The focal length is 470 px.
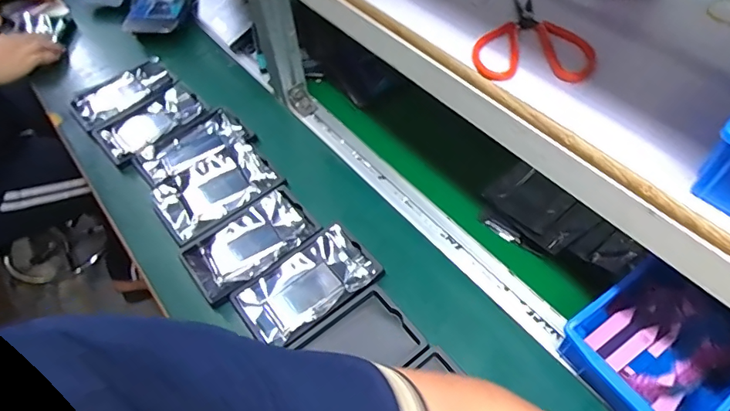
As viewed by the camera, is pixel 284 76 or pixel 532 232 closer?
pixel 532 232

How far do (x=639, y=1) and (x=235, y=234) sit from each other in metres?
0.51

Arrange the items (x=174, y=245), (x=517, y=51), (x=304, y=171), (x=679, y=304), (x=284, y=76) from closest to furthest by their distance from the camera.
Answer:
(x=517, y=51) < (x=679, y=304) < (x=174, y=245) < (x=284, y=76) < (x=304, y=171)

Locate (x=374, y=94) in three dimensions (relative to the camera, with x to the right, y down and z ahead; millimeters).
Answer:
(15, -174, 742)

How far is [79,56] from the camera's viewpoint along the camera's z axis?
0.86 m

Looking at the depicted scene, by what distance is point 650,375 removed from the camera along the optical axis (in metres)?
0.45

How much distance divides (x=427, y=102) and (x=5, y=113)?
2.743 feet

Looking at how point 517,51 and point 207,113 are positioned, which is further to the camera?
point 207,113

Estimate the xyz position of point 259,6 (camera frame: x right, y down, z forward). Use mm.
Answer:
(-138, -260, 615)

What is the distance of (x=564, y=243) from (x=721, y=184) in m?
0.25

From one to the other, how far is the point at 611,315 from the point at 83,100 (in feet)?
2.59

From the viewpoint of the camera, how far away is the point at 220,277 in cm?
55.2

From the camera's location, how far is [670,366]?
0.46 meters

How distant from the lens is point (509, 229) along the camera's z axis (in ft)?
1.90

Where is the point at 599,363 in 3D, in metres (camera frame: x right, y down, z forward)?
(0.220, 0.148, 0.441)

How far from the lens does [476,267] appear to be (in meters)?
0.56

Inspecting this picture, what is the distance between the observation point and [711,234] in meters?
0.32

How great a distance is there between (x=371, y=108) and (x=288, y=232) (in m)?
0.28

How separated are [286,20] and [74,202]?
2.236 feet

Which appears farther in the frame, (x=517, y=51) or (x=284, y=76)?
(x=284, y=76)

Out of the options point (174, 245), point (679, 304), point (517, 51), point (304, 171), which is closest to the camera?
point (517, 51)

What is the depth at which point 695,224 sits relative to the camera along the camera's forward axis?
1.063ft

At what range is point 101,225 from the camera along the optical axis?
4.398 ft
